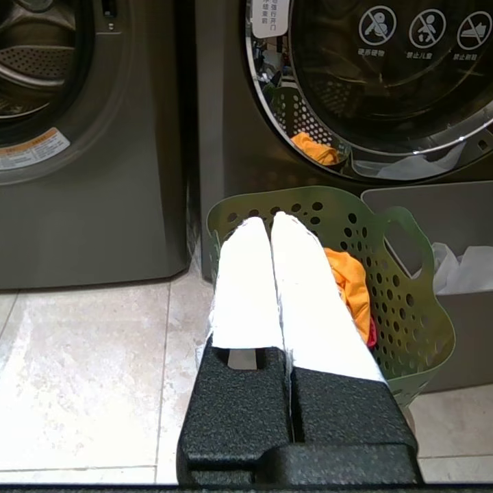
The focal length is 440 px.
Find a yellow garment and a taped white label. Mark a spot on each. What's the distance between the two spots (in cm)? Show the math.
Yellow garment: at (323, 153), depth ~ 78.4 cm
Taped white label: at (16, 156), depth ~ 79.7 cm
Offset across the image ~ 55.3 cm
Depth offset = 79.7 - 78.4 = 1.3 cm
Straight-line distance = sqrt(offset across the image**2 + depth offset**2) = sqrt(55.3**2 + 1.3**2) = 55.3 cm
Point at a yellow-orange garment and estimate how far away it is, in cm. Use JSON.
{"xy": [348, 269], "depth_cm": 71.8}
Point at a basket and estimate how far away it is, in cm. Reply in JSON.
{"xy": [418, 336], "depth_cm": 62.4}
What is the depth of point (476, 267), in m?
0.802
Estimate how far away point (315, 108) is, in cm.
73.2
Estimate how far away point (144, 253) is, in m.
0.949
